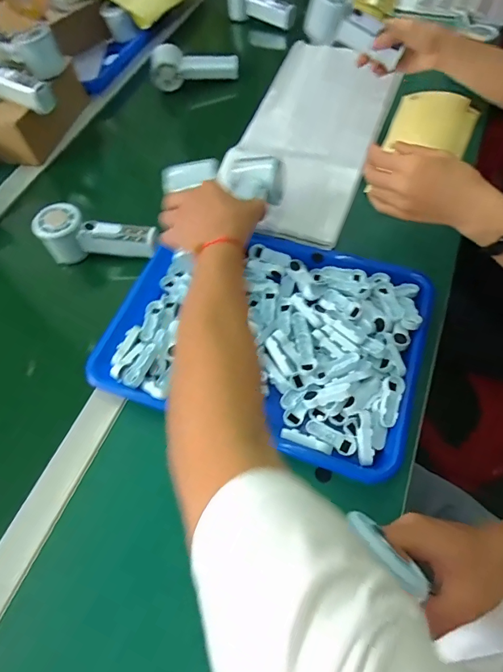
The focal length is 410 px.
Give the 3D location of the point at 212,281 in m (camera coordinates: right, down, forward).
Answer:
(-0.030, -0.041, 0.312)

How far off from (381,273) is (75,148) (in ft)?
2.09

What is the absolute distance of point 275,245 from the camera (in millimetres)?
506

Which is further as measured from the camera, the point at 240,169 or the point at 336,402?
the point at 240,169

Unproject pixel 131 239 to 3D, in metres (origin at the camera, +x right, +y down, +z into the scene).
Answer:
(-0.153, -0.124, 0.522)

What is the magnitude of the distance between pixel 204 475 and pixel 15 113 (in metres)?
0.62

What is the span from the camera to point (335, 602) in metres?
0.14

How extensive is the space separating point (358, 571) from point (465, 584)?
184 mm

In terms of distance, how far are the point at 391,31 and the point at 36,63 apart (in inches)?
20.60

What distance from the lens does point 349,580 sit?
150 mm

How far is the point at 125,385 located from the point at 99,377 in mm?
29

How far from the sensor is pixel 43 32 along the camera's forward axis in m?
0.61

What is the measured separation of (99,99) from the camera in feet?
2.38

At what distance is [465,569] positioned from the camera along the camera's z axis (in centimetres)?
28.3

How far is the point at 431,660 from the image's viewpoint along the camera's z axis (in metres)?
0.14

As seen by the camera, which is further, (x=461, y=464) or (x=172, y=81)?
(x=461, y=464)

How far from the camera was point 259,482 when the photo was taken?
186 mm

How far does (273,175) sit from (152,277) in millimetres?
192

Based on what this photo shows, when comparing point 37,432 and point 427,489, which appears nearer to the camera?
point 427,489

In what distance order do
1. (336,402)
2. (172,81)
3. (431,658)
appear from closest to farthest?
(431,658) < (336,402) < (172,81)

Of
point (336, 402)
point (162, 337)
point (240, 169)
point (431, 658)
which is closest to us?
point (431, 658)

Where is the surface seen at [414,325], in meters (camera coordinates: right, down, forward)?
(0.170, -0.011, 0.428)

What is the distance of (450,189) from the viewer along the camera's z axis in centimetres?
40.7
